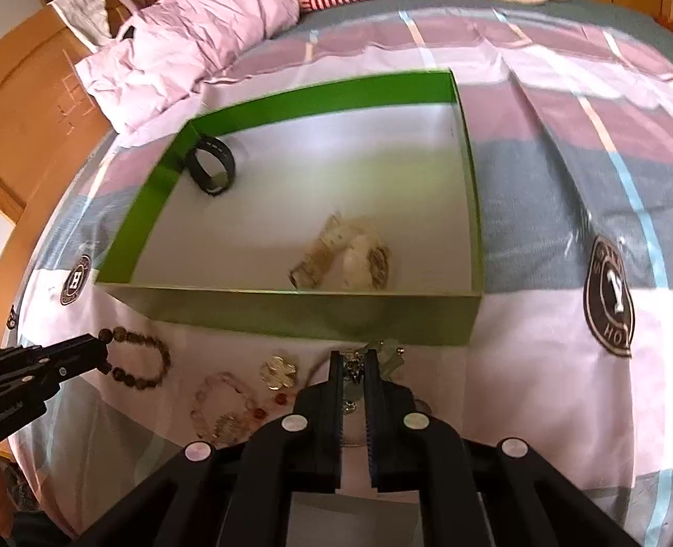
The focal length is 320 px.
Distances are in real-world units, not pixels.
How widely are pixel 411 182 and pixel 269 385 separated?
19.2 centimetres

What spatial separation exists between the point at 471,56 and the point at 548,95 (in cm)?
14.3

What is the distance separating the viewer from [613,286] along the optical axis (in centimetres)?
13.6

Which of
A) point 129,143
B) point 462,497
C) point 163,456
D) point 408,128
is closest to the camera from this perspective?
point 462,497

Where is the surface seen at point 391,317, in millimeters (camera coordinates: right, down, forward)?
(26, 22, 153)

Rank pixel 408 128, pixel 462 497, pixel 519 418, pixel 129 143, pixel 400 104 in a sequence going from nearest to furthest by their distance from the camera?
pixel 462 497, pixel 519 418, pixel 400 104, pixel 408 128, pixel 129 143

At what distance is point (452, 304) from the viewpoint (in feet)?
0.43

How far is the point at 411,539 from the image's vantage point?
0.420ft

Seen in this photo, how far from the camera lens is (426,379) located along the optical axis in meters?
0.17

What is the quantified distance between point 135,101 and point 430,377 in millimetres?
729

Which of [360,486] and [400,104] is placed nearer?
[360,486]

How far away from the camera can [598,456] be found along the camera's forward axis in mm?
114

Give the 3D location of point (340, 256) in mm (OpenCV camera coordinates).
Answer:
(3, -12, 223)

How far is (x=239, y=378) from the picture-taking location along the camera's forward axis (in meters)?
0.21

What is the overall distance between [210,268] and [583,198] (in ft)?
1.00

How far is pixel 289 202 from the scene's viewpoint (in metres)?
0.28

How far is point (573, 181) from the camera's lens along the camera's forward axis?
7.09 inches

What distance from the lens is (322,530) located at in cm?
14.3

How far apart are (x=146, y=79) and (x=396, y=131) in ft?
1.98

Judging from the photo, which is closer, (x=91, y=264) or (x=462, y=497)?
(x=462, y=497)

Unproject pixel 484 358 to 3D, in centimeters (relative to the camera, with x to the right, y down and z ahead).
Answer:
(8.8, 5.0, 17.0)

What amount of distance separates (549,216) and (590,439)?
6.39 inches

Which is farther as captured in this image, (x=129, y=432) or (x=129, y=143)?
(x=129, y=143)
